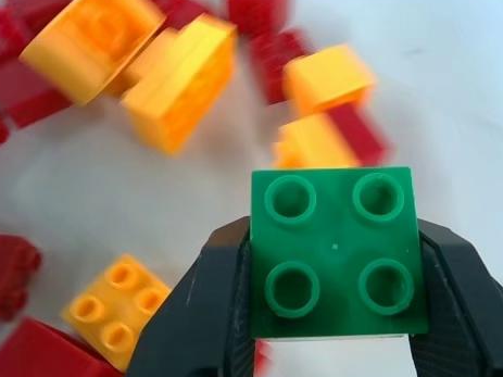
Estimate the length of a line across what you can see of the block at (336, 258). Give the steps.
Real span ≈ 3.3 cm
Endpoints: (333, 169), (339, 336)
Apparent span = √((339 - 333)² + (336 - 169)²) = 167 px
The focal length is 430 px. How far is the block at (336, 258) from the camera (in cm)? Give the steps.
Depth = focal length · real span / apparent span = 430 · 3.3 / 167 = 8.5 cm
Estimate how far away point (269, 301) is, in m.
0.079
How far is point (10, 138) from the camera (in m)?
0.199
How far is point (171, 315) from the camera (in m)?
0.063
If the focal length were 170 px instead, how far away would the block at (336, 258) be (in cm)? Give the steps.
Depth = focal length · real span / apparent span = 170 · 3.3 / 167 = 3.4 cm
